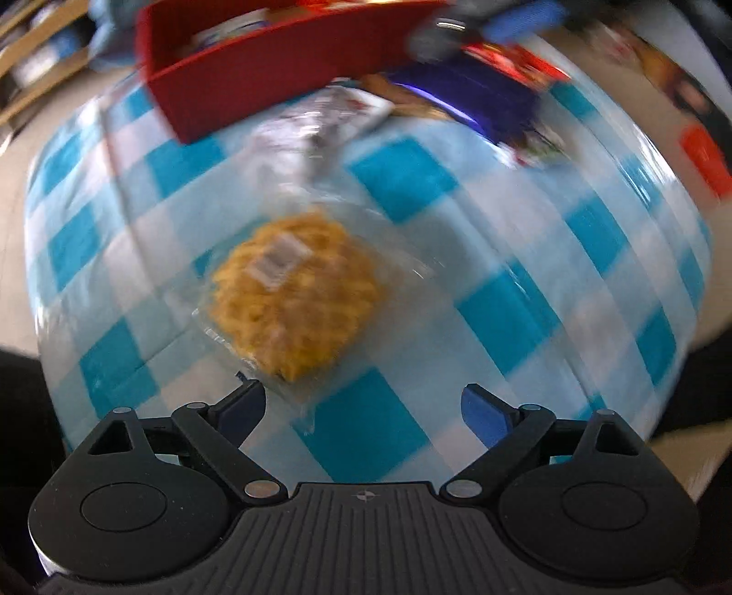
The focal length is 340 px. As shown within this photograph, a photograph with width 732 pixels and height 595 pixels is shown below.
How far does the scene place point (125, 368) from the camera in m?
0.165

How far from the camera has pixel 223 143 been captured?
0.664 ft

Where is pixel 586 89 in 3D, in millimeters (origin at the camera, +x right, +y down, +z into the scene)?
(238, -237, 255)

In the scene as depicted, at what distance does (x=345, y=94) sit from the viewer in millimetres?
202

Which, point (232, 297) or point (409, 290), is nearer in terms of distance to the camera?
point (232, 297)

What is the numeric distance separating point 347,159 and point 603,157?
0.229 metres

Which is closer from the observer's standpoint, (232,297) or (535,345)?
(232,297)

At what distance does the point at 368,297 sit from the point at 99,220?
0.662 ft

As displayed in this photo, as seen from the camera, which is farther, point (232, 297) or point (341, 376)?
point (341, 376)

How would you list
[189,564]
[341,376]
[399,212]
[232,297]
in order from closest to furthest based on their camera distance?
1. [189,564]
2. [232,297]
3. [341,376]
4. [399,212]

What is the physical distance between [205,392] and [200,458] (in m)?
0.107

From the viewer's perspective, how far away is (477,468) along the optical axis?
0.066 metres

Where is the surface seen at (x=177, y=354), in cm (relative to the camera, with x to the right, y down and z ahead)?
(-10.5, 2.5, 16.9)

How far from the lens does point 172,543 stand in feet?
0.132

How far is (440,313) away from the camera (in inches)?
7.28

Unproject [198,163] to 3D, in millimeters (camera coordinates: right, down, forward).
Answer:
(-114, -99, 198)

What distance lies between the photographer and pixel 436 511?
5.4 centimetres

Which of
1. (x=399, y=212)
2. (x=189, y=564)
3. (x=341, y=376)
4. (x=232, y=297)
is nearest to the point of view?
(x=189, y=564)

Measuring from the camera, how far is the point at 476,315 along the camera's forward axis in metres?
0.186

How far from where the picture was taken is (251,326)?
0.147 meters

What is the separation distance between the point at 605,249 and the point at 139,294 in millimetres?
318

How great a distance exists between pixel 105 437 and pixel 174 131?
7.92 inches
